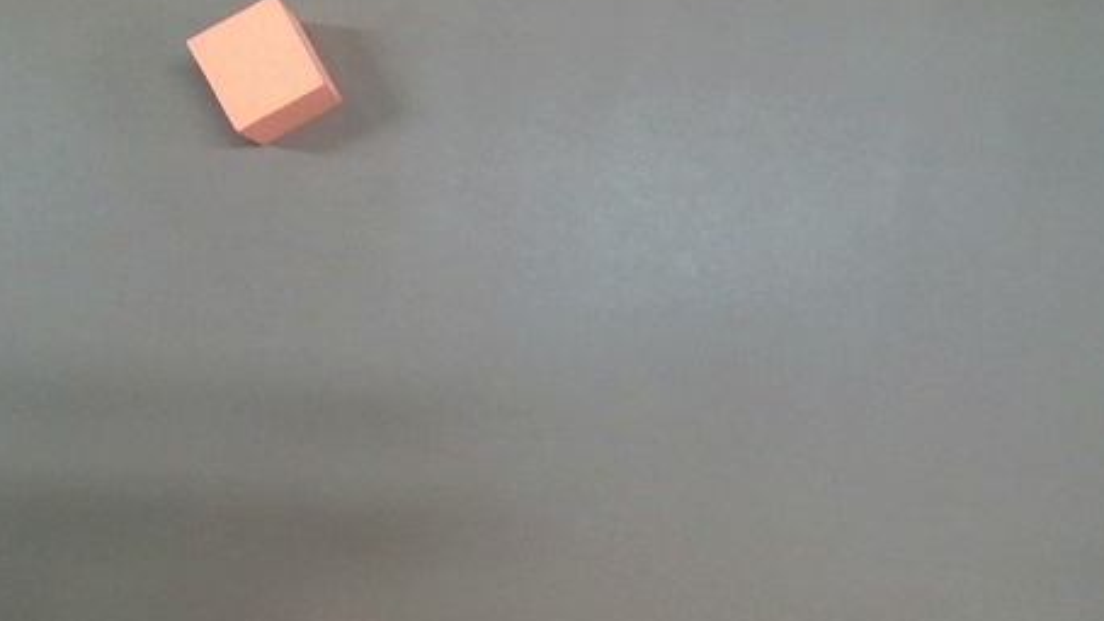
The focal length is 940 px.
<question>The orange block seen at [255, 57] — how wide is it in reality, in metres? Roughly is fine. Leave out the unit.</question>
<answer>0.06</answer>
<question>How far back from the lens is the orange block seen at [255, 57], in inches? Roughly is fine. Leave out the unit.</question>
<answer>22</answer>
